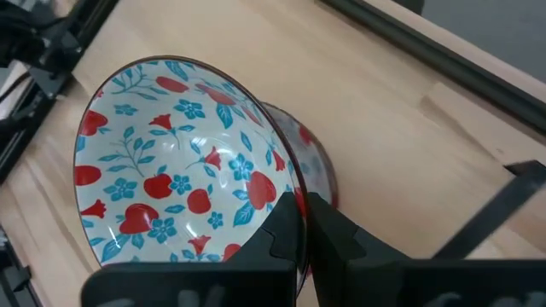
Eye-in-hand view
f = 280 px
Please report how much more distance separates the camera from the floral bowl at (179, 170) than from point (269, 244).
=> ~10.0 centimeters
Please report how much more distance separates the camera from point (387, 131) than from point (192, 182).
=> ~4.3 centimeters
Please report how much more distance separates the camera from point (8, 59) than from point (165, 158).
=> ~29.8 centimeters
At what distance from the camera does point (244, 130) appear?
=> ~14.5 centimeters
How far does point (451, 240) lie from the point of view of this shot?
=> ~15.9 centimeters
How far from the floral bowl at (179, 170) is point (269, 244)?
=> ~11.4 centimeters
